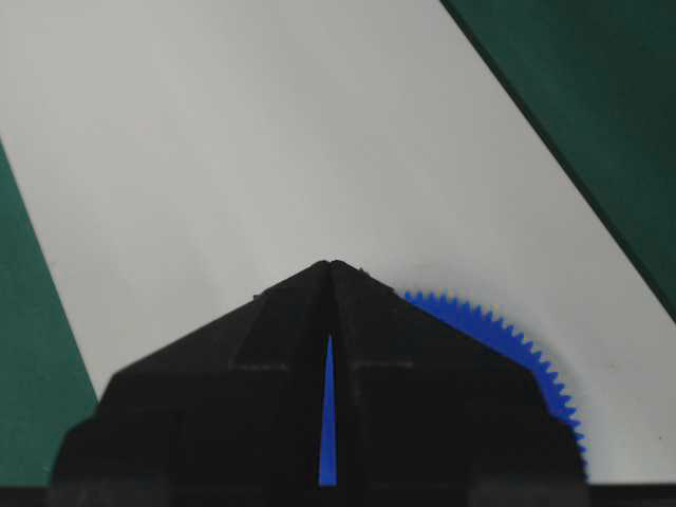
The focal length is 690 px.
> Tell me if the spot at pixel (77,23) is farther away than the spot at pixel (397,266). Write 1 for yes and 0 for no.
1
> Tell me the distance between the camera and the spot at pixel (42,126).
~34.2 centimeters.
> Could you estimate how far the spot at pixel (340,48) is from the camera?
~34.2 centimeters.
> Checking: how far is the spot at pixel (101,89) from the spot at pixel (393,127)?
~14.9 centimeters.
